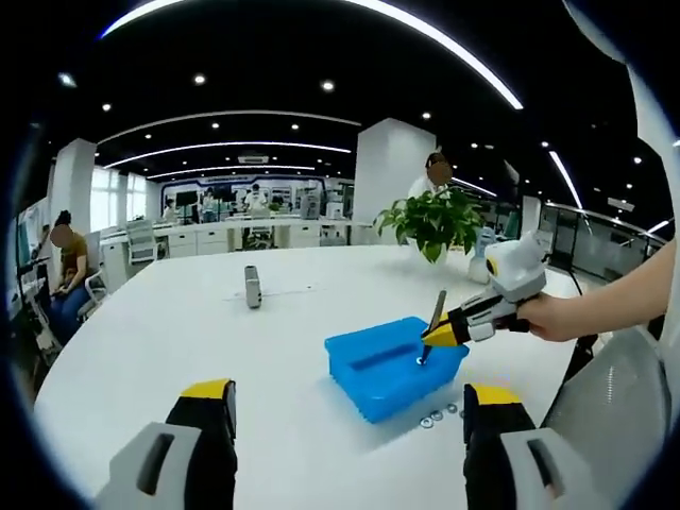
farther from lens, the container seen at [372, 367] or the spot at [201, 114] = the spot at [201, 114]
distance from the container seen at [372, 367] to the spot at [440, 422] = 12.8 cm
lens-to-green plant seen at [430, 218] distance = 65.7 cm
